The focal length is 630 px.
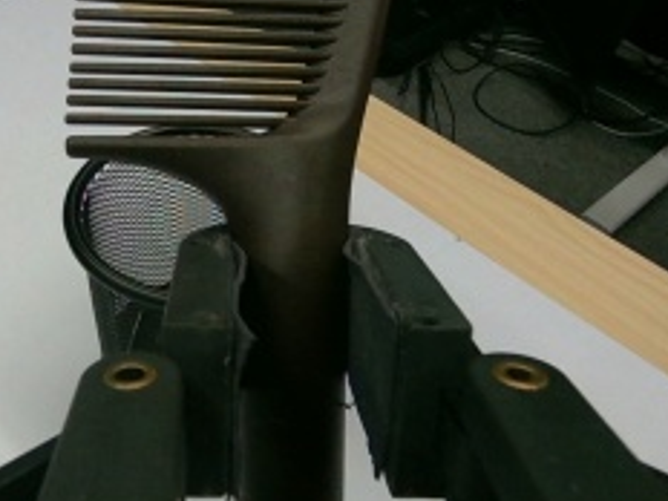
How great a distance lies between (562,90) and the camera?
69.79 inches

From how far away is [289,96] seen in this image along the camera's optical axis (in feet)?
0.316

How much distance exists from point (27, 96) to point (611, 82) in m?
1.753

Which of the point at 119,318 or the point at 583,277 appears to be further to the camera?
the point at 583,277

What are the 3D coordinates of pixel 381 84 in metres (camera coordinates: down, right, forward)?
(-0.438, 0.119, 1.684)

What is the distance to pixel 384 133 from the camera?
1.486 ft

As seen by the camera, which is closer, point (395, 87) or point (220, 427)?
point (220, 427)

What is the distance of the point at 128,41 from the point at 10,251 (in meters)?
0.253

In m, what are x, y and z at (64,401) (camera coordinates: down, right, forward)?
(0.065, -0.115, 0.254)

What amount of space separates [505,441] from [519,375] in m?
0.013

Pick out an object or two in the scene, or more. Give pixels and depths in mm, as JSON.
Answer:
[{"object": "comb", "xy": [234, 18], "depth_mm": 94}]

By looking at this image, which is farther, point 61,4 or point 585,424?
point 61,4

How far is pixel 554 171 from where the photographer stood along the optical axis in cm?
153.0

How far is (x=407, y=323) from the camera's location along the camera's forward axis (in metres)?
0.076

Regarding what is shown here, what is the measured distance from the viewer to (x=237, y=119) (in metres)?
0.095

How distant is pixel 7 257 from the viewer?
30.1 cm

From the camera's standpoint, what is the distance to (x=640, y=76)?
1855 mm

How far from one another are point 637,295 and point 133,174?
0.296 metres
